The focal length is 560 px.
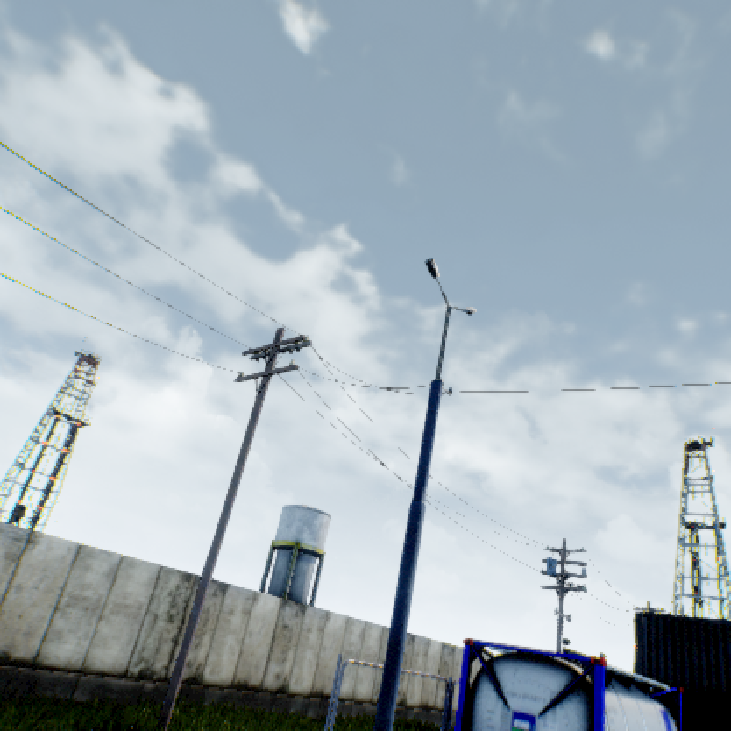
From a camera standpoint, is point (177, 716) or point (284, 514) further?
point (284, 514)

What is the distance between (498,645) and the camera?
11205 mm

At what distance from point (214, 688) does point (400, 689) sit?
32.6 feet

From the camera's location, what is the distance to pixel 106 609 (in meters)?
14.6

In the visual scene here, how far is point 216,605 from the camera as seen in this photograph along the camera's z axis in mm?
17090

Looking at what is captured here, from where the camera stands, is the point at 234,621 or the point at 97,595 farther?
the point at 234,621

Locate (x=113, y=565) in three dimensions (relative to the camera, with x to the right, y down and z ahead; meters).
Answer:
(-6.75, 5.50, 14.96)

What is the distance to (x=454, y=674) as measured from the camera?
1041 inches

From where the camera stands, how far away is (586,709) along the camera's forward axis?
9829mm

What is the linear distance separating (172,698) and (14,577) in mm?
5140

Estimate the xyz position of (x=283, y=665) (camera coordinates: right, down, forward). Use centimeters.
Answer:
(-280, 1044, 1861)

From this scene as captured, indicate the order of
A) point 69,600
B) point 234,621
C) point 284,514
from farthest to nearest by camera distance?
point 284,514 → point 234,621 → point 69,600

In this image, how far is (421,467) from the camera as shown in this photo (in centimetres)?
1090

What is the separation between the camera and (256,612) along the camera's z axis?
59.7 feet

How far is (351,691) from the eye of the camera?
20.9 metres

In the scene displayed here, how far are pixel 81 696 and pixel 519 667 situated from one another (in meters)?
10.8

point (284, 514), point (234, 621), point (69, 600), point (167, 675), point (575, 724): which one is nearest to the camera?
point (575, 724)

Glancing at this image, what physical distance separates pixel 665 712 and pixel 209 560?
12134mm

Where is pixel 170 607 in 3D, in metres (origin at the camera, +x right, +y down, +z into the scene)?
(-5.60, 7.14, 15.96)

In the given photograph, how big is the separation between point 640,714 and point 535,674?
3342mm

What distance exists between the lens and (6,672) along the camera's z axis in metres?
12.6

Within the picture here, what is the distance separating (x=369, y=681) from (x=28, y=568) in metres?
14.1
